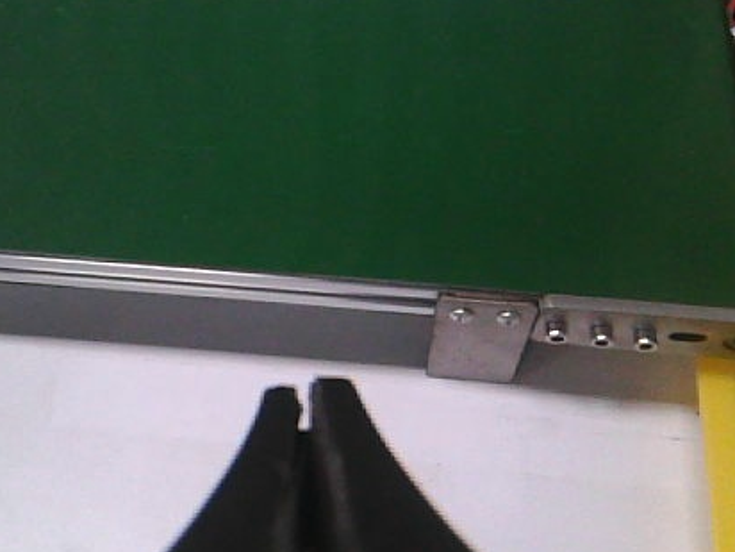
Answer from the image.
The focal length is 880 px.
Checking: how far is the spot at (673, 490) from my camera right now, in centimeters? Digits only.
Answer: 33.7
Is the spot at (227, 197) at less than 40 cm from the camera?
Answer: Yes
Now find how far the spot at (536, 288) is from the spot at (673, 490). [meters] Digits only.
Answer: 0.101
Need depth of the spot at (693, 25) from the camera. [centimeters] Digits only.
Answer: 35.0
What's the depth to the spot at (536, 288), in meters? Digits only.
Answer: 0.296
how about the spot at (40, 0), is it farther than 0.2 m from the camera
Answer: Yes
